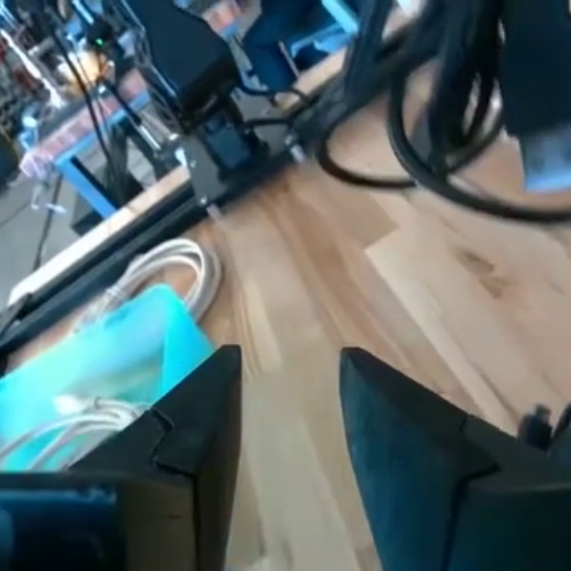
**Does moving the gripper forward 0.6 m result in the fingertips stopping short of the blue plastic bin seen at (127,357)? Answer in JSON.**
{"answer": false}

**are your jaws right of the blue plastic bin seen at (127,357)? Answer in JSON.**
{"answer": true}

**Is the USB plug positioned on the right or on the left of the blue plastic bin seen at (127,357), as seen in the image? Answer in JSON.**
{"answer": "right"}

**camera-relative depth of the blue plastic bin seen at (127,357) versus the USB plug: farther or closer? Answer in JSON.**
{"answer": "farther"}

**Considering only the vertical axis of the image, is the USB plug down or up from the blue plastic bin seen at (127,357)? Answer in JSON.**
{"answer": "up"}

